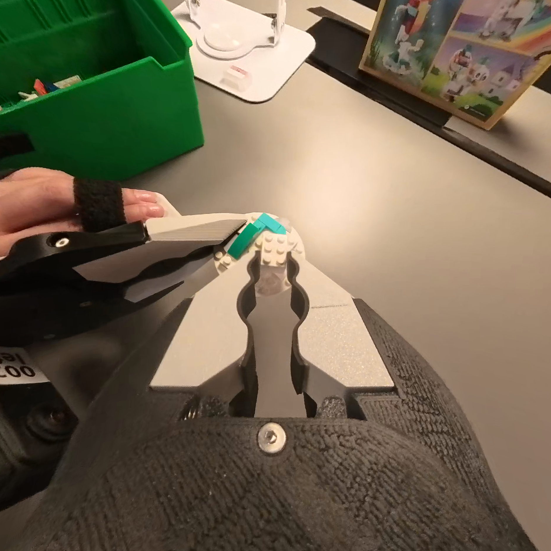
Question: Could you figure out which of pixel (181, 380) and pixel (140, 320) is farther away?
[a] pixel (181, 380) [b] pixel (140, 320)
Answer: b

Question: Could you figure out which of pixel (213, 536) and pixel (204, 178) is farther away?
[a] pixel (213, 536) [b] pixel (204, 178)
Answer: b

Question: Could you figure out which of pixel (477, 133) and pixel (14, 517) is farther away?
[a] pixel (477, 133) [b] pixel (14, 517)
Answer: a

Question: Estimate the true distance between pixel (204, 178) and pixel (495, 160).
[a] 17.9 cm [b] 35.4 cm [c] 4.6 cm [d] 9.0 cm
Answer: b

Question: From where this photo was taken, how far away is pixel (495, 160)?
[a] 29.3 cm [b] 60.6 cm
Answer: a

Question: Can you measure pixel (213, 536) to pixel (140, 320)?
[a] 21.4 cm [b] 96.4 cm [c] 204.4 cm [d] 45.4 cm
Answer: a

